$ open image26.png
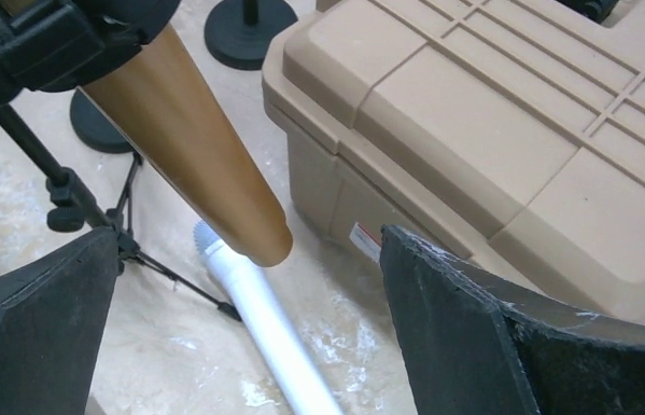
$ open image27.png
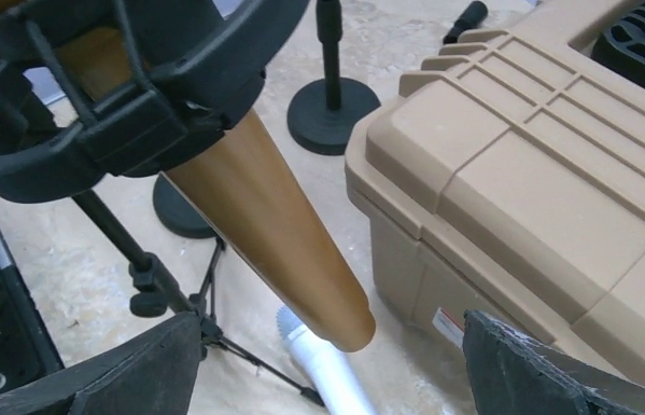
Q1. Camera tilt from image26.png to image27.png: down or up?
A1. up

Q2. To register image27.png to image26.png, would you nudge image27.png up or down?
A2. up

